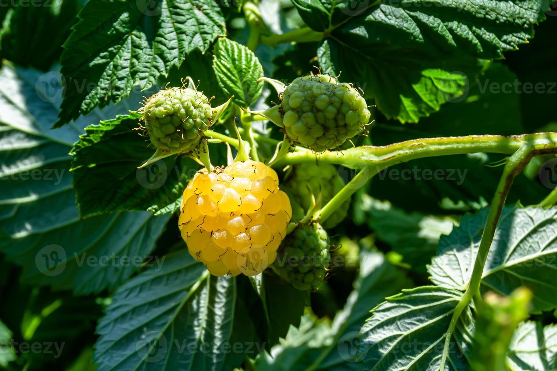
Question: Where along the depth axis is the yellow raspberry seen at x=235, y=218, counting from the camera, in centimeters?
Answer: 12.8 cm.

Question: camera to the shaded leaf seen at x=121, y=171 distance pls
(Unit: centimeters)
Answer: 14.6 cm.

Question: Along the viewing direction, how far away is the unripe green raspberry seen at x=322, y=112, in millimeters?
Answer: 128 mm.

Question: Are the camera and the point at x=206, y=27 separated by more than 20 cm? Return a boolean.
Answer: False

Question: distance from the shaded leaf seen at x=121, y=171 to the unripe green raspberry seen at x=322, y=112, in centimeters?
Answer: 4.4 cm.

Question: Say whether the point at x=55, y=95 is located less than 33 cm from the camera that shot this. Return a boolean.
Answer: True

